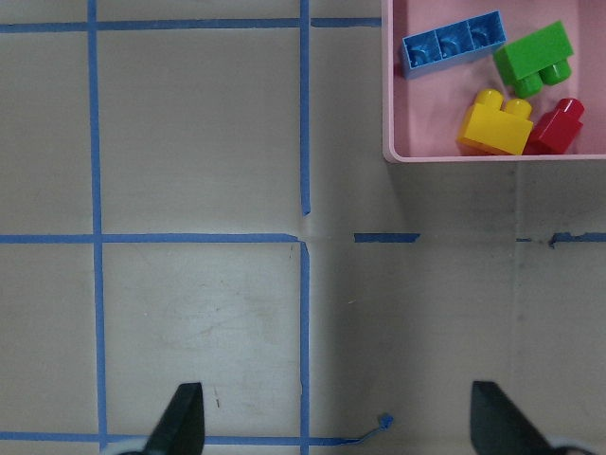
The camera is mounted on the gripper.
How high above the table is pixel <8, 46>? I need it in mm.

0

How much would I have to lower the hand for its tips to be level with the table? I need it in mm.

342

